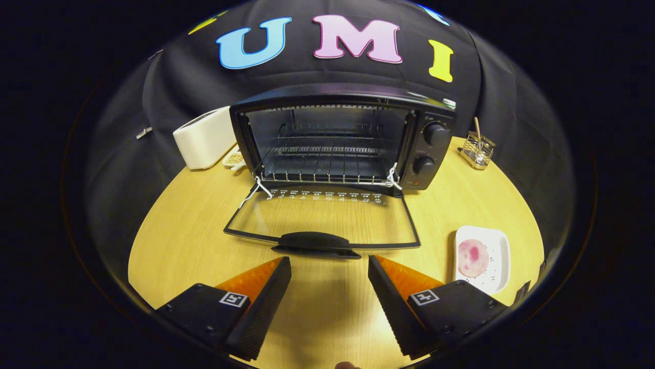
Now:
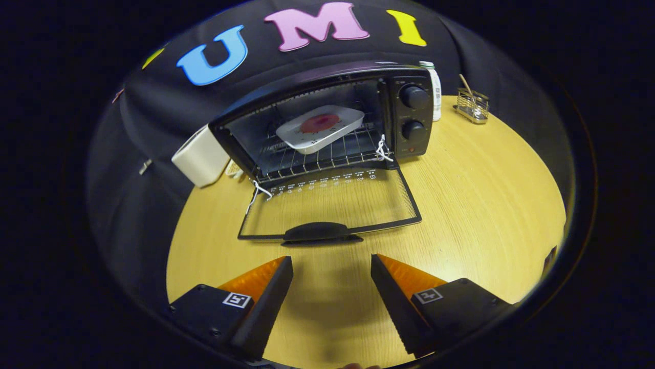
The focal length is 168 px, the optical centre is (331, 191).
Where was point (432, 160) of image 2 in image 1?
[430, 196]
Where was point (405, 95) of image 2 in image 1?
[429, 131]
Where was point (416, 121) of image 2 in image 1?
[429, 158]
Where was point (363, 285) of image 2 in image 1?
[344, 302]
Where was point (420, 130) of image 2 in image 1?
[430, 167]
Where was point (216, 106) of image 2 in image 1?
[233, 93]
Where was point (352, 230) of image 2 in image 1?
[350, 246]
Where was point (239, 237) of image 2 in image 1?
[226, 230]
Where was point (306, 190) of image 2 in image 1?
[308, 200]
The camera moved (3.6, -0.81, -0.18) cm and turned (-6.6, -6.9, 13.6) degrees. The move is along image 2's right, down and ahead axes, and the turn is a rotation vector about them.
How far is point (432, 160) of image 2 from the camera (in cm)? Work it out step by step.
Same point in image 1: (430, 196)
Lens distortion: too large to triangulate
Estimated depth: about 27.4 cm
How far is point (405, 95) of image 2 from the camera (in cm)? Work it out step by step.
Same point in image 1: (429, 131)
Lens distortion: too large to triangulate
Estimated depth: about 15.9 cm
